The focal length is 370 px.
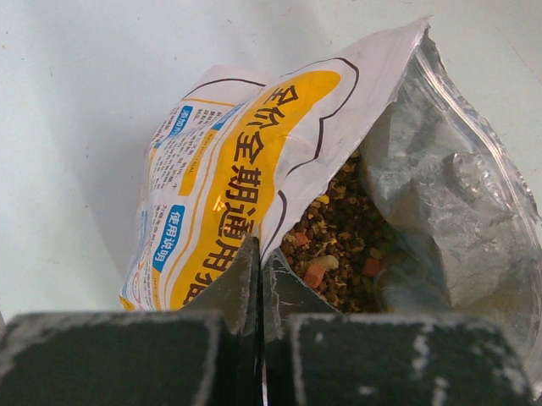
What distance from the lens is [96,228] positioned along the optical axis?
41.9cm

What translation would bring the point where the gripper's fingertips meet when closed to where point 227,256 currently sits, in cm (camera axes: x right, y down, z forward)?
(-1.5, 0.5, 1.0)

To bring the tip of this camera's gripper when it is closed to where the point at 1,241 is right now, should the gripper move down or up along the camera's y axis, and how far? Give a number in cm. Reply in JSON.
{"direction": "down", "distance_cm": 2.7}

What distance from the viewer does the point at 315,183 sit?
130 mm

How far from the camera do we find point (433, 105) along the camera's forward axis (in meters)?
0.18

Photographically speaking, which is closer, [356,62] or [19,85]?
[356,62]

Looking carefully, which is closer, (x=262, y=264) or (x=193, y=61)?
(x=262, y=264)

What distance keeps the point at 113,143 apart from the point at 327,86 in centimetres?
33.2

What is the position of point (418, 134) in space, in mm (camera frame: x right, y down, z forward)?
(78, -36, 192)

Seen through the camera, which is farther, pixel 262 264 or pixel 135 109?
pixel 135 109

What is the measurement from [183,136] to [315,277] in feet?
0.46

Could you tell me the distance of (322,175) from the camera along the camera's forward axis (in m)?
0.13

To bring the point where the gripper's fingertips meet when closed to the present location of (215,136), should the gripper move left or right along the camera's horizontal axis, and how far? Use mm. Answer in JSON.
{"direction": "left", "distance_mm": 26}

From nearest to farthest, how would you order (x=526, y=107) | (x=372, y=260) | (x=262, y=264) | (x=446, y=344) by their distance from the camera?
1. (x=446, y=344)
2. (x=262, y=264)
3. (x=372, y=260)
4. (x=526, y=107)

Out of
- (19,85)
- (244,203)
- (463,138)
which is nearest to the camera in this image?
(244,203)

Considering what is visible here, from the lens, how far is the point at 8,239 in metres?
0.42

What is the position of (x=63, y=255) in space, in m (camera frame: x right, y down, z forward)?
(-0.242, 0.061, 0.419)

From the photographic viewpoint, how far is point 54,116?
428 millimetres

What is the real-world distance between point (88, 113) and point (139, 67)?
81 millimetres

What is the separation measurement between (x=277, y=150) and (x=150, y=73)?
33.3cm

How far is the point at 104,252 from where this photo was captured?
41.7cm

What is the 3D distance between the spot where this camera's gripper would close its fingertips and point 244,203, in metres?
0.02

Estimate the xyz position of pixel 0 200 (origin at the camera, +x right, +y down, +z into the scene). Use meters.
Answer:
(-0.322, -0.003, 0.426)

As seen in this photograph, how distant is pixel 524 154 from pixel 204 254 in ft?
1.29

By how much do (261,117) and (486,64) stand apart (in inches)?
14.09

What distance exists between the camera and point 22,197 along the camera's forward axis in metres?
0.42

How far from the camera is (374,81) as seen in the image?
0.497 feet
